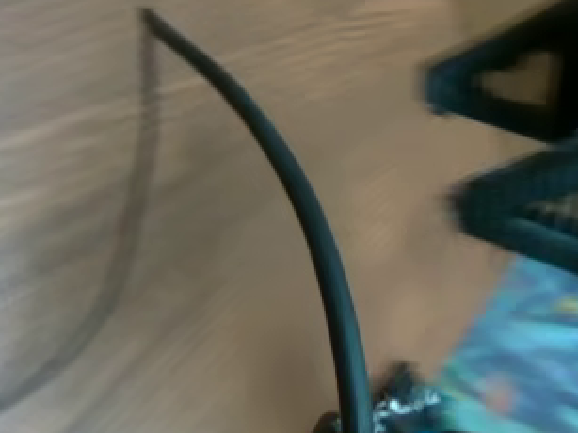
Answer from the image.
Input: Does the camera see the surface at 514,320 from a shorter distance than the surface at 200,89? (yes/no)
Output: No
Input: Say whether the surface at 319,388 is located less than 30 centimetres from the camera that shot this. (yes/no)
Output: No
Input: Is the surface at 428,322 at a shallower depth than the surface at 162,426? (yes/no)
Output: No
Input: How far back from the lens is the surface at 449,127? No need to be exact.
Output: 81 centimetres, roughly.
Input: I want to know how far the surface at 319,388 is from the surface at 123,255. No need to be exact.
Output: Best guess: 23 centimetres.
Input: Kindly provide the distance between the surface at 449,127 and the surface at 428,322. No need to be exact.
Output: Approximately 27 centimetres.
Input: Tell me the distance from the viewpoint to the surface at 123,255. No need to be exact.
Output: Approximately 46 centimetres.
